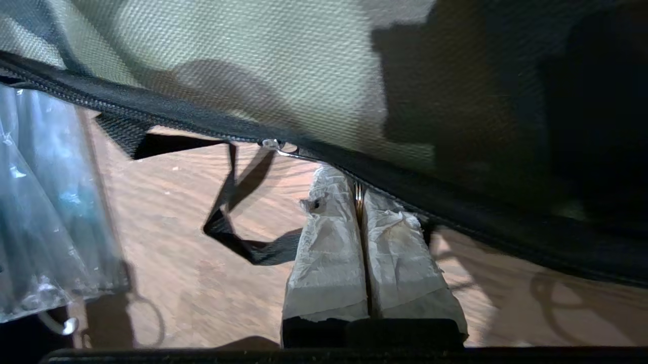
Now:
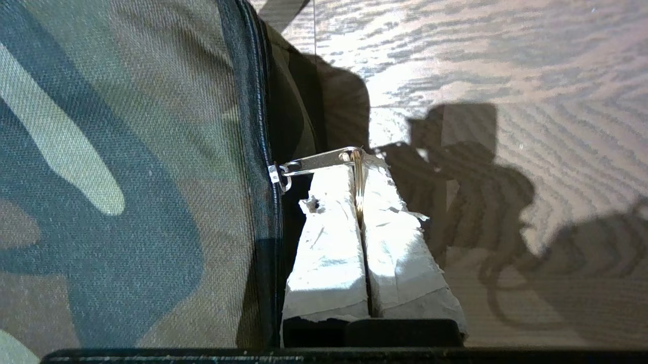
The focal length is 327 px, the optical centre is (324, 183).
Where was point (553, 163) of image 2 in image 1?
out of view
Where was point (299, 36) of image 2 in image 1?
out of view
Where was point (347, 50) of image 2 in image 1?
out of view
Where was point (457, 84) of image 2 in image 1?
out of view
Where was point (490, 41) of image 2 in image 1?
out of view
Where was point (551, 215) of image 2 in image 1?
out of view
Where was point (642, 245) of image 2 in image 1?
out of view
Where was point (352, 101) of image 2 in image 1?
out of view
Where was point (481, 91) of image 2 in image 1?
out of view
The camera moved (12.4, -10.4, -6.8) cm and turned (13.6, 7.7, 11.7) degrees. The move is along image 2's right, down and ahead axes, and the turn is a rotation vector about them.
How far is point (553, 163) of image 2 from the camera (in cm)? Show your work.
Same point in image 1: out of view, so can't triangulate
Depth: about 24.2 cm
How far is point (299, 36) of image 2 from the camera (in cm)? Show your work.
Same point in image 1: out of view, so can't triangulate
Depth: about 26.3 cm
